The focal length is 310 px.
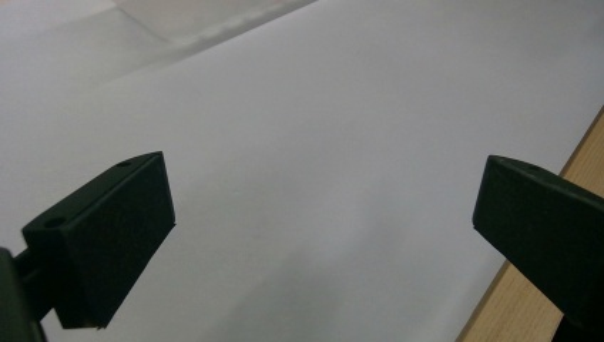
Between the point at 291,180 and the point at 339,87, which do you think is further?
the point at 339,87

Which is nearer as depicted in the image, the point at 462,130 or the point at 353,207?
the point at 353,207

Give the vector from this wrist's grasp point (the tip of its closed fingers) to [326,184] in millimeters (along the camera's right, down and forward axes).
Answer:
(4, 6, 64)

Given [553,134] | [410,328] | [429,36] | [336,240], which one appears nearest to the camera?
[410,328]

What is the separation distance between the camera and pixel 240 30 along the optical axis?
0.939ft

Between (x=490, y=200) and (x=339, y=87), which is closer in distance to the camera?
(x=490, y=200)

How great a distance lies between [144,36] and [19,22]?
0.136m

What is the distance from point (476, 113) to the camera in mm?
215

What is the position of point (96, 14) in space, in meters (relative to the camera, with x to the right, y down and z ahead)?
(-0.209, -0.158, 0.311)

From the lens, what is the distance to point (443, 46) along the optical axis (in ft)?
0.886

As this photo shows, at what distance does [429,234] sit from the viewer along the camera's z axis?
0.157m

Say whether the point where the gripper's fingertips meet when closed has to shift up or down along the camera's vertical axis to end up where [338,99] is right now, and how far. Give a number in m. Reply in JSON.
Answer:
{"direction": "up", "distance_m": 0.054}

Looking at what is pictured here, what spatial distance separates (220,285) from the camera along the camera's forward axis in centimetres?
14.1

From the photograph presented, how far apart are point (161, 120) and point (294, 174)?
0.103 metres

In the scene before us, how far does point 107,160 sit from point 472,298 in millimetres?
211

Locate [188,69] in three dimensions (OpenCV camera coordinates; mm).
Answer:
(-91, -82, 248)

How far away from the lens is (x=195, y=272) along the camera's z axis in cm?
14.4

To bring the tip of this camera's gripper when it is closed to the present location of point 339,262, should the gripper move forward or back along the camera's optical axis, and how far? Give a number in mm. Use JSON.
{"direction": "forward", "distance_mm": 36}

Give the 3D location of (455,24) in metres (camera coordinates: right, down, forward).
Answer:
(0.146, -0.140, 0.293)

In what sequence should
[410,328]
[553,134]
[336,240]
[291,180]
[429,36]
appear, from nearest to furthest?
[410,328] → [336,240] → [291,180] → [553,134] → [429,36]

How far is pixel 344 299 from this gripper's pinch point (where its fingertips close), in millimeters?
61

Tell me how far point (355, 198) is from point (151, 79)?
184 millimetres

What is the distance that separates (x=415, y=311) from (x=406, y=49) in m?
0.217

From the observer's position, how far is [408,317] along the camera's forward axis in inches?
5.19

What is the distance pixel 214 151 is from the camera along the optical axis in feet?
0.631

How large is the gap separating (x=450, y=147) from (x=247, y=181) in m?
0.128

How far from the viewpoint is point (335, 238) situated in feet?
0.508
